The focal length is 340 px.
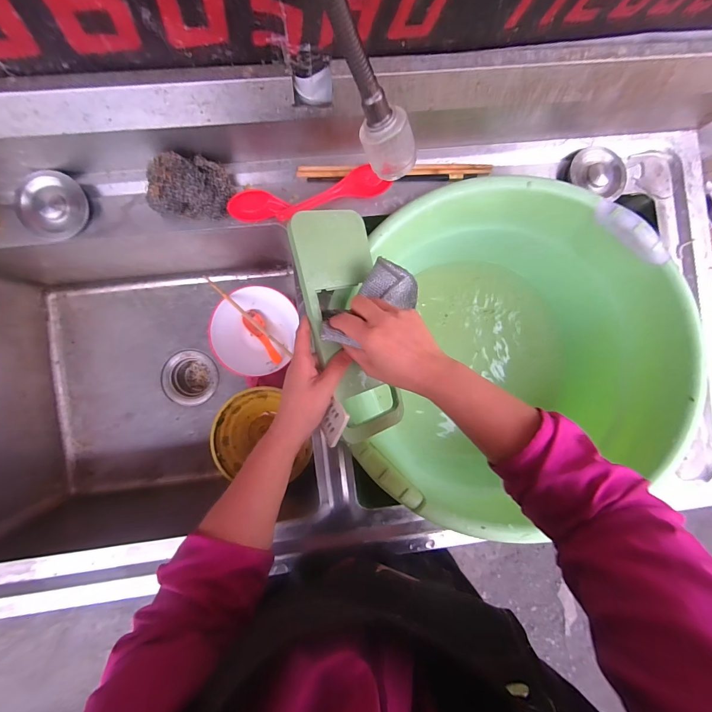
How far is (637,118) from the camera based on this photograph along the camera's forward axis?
47.1 centimetres

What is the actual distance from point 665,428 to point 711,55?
0.451 m

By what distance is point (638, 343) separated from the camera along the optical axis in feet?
1.639

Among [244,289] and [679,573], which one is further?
[244,289]

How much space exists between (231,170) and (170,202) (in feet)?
0.350

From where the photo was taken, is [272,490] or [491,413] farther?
[272,490]

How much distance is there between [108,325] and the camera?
67.5 centimetres

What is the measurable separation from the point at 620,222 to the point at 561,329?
192mm

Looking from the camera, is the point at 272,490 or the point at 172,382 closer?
the point at 272,490

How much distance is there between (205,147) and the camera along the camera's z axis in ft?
1.366

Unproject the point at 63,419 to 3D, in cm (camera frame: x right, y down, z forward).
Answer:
(-56.8, 12.4, 64.9)

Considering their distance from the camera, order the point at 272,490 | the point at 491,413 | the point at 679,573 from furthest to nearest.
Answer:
the point at 272,490 > the point at 491,413 > the point at 679,573

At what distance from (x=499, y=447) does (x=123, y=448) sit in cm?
70.5

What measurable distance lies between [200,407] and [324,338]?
42.8 centimetres

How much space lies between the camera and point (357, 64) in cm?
22.6

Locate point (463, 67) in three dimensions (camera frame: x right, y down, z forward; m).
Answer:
(0.116, -0.312, 0.364)

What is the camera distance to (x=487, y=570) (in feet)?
4.149

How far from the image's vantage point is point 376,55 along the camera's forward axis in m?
0.347

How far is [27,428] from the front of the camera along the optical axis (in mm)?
587

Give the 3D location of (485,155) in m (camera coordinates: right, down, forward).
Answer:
(0.184, -0.287, 0.484)

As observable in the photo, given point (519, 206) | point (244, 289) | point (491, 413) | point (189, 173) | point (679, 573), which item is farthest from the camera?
point (244, 289)

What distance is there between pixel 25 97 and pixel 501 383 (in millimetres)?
718

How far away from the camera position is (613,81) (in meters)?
0.397
